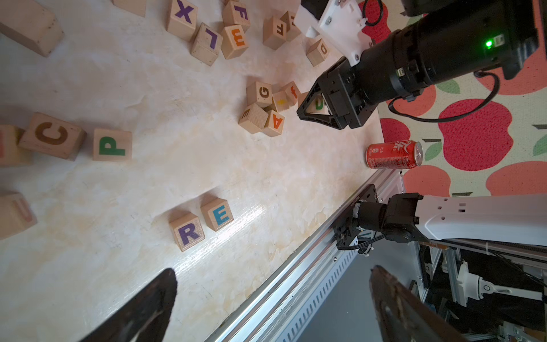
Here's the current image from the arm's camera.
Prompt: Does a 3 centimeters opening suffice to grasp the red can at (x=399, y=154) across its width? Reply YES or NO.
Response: NO

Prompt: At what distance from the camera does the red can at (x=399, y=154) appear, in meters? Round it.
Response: 0.45 meters

